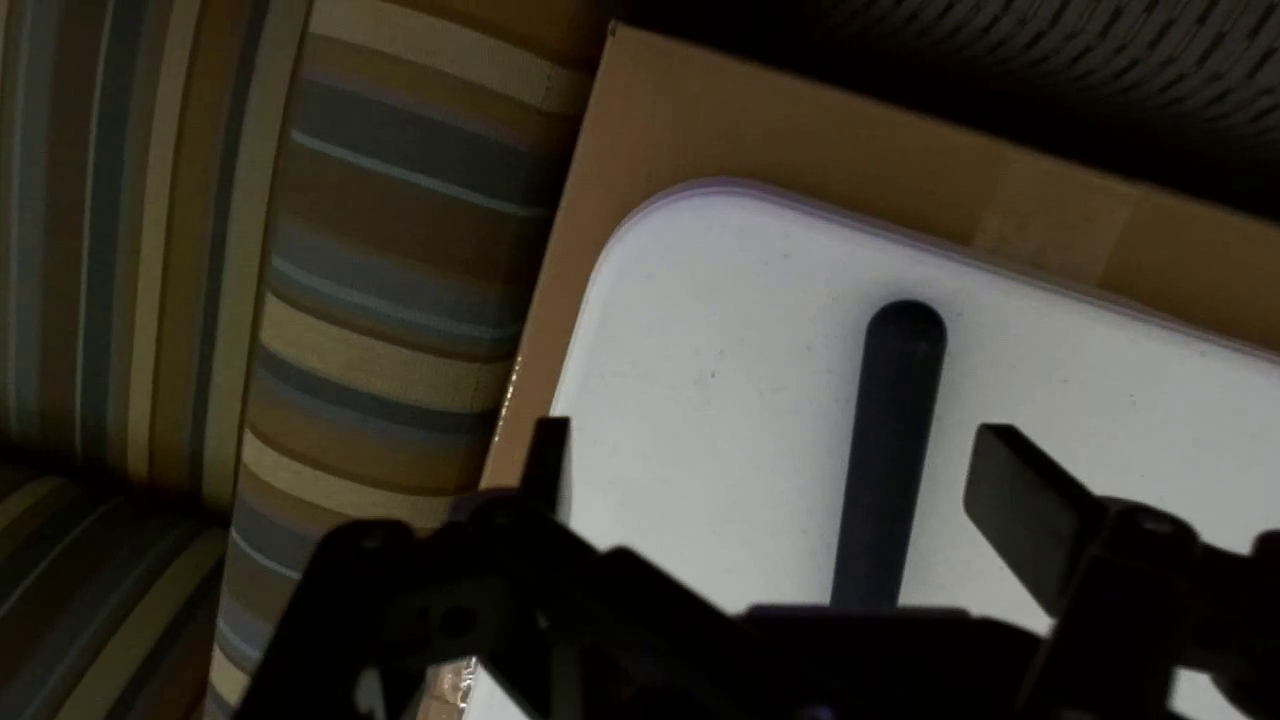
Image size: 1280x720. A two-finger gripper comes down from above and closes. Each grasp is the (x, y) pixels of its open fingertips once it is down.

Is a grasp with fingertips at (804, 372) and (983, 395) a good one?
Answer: Yes

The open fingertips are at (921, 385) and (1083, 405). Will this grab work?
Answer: No

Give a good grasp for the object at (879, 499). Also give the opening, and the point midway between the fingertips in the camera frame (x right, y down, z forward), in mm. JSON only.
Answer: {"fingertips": [[815, 443], [949, 455]], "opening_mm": 45, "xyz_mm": [83, 30, 254]}

